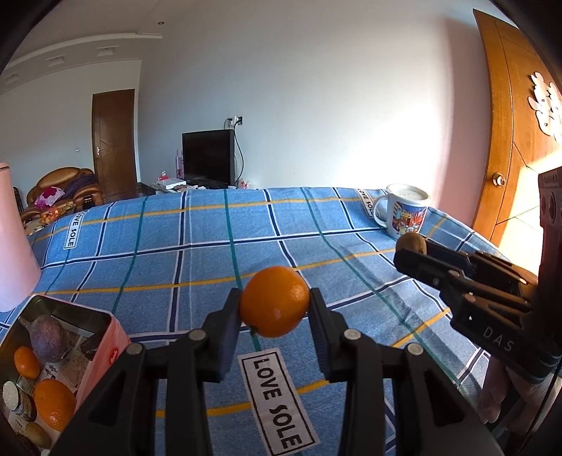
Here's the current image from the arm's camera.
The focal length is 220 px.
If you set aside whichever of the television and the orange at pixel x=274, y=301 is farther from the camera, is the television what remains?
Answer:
no
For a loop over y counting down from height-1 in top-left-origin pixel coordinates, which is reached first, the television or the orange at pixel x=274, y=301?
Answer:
the orange
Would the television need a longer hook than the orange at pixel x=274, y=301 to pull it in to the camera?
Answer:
yes
